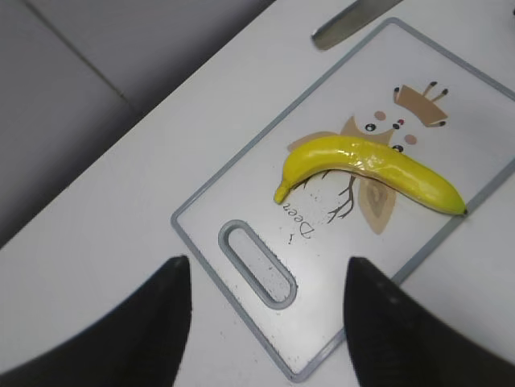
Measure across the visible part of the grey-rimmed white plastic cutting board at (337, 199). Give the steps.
Physical size: about 36.2 cm
Edges: (232, 303), (473, 68)
Apparent size = sqrt((473 - 232)^2 + (303 - 68)^2) = 337 px
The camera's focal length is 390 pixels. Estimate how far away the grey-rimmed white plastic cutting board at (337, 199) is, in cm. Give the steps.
Distance from the camera = focal length * physical size / apparent size = 390 * 36.2 / 337 = 41.9 cm
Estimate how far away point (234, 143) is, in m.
0.49
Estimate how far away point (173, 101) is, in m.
0.53
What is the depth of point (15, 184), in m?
0.55
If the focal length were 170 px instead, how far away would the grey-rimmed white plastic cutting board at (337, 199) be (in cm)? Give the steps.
Distance from the camera = focal length * physical size / apparent size = 170 * 36.2 / 337 = 18.3 cm
